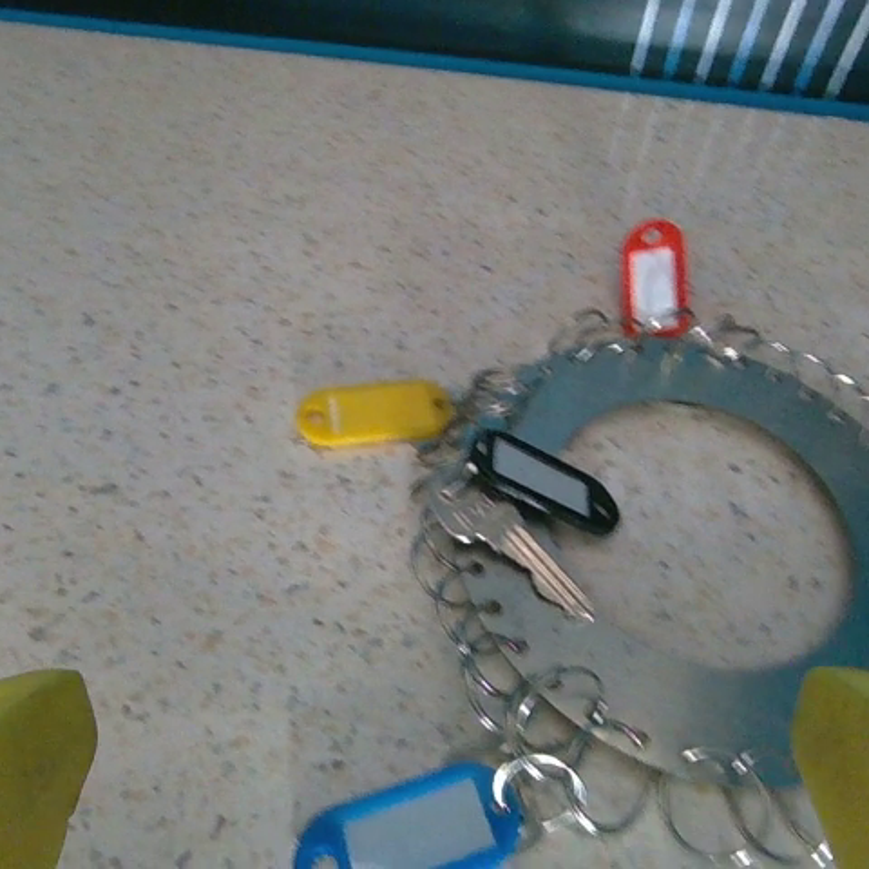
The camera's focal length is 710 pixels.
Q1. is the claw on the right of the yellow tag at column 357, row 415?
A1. Yep.

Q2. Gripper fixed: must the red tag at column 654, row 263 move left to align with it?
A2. Yep.

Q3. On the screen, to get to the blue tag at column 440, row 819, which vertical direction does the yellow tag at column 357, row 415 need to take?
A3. Down.

